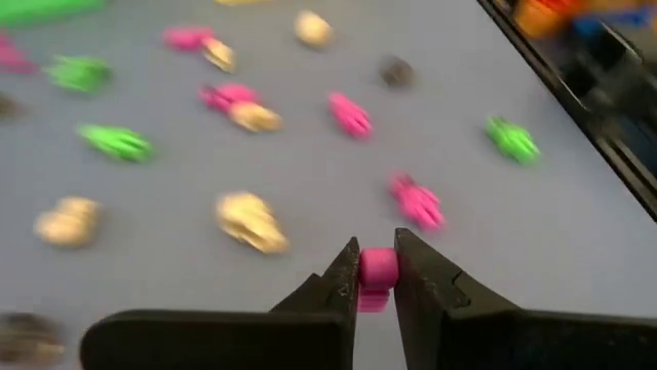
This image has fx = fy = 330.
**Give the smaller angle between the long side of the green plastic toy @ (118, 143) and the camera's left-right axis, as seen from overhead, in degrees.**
23

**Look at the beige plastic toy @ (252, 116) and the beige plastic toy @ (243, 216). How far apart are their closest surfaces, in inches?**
2.1

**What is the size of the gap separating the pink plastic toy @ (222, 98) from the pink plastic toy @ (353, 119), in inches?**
2.0

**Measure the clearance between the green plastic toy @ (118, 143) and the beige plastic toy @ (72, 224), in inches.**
1.2

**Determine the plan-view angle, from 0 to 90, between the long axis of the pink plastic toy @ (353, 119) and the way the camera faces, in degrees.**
38

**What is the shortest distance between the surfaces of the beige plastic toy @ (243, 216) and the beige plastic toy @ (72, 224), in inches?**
2.3

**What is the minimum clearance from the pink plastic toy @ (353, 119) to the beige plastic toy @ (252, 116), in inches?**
1.3

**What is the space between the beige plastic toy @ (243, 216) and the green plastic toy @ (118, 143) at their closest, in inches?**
2.2

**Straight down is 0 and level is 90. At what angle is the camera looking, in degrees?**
37

